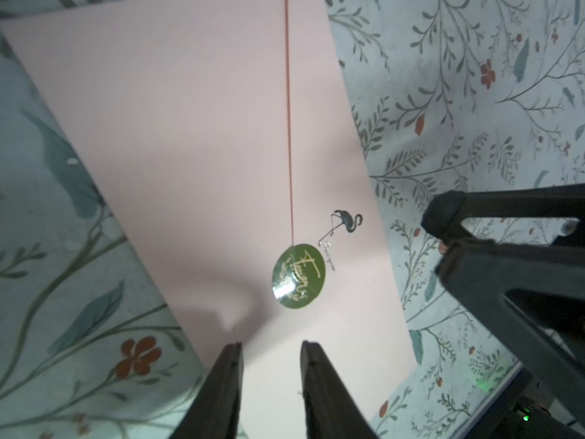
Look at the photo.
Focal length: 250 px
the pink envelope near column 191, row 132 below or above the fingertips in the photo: above
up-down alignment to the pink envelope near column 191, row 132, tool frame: 7.4 centimetres up
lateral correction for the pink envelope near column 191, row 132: 2.9 centimetres left
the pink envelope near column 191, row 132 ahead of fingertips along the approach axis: 2.4 centimetres
